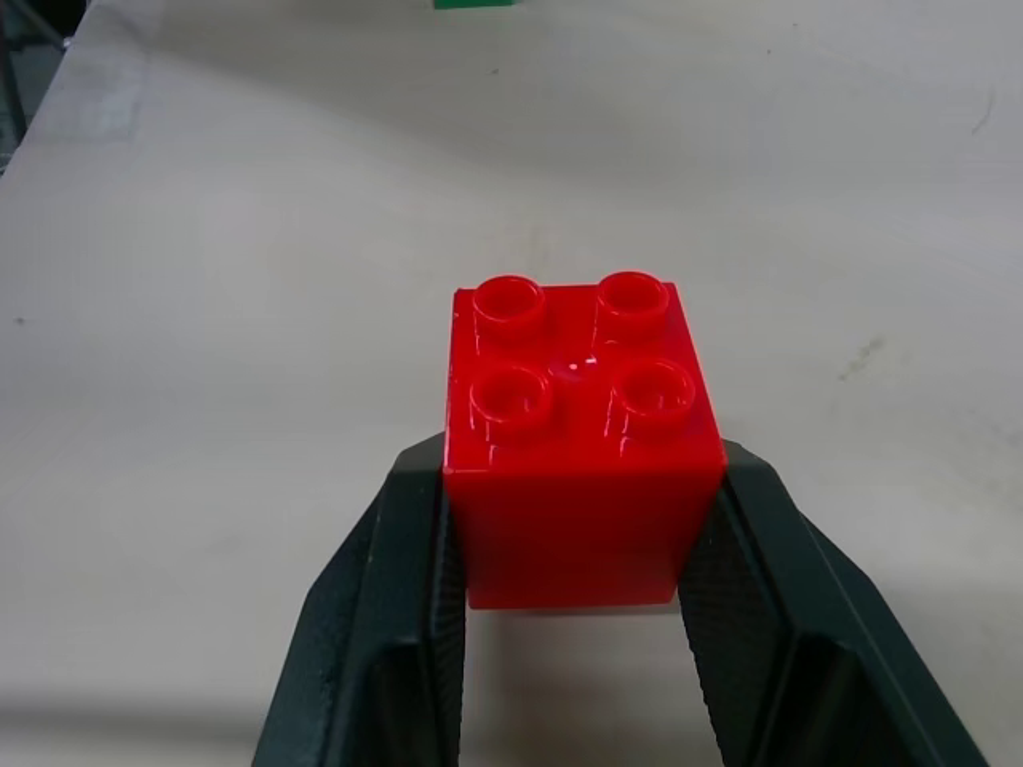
How wide is the red cube, for grasping purposes?
(A) 0.3 inches
(B) 1.2 inches
(C) 0.6 inches
=> (B)
How long is the red cube, measured along its longest visible side?
(A) 3.6 inches
(B) 7.3 inches
(C) 14.9 inches
(D) 1.8 inches
=> (D)
